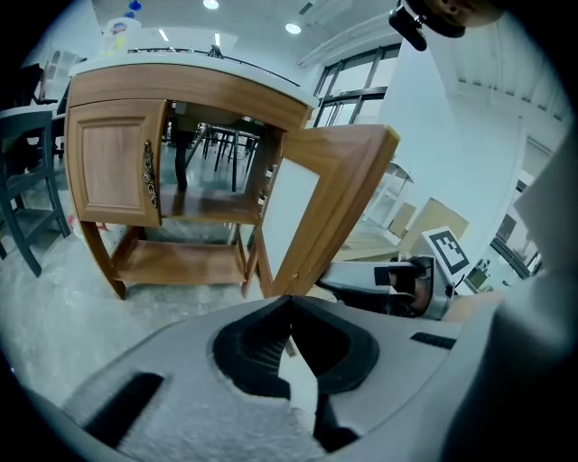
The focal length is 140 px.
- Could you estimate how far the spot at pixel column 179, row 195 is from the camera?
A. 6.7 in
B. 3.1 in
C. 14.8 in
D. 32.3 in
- C
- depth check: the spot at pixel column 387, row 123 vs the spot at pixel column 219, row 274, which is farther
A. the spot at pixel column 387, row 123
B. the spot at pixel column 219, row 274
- A
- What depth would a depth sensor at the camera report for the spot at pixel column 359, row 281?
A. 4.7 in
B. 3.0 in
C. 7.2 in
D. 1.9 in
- A
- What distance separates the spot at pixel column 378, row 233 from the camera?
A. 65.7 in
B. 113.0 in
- A
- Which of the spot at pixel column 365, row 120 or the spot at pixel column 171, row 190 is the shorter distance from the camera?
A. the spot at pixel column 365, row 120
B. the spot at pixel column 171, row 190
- B
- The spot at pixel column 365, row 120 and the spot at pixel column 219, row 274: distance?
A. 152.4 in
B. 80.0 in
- A
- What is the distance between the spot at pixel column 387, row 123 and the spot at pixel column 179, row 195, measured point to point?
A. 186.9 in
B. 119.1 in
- B
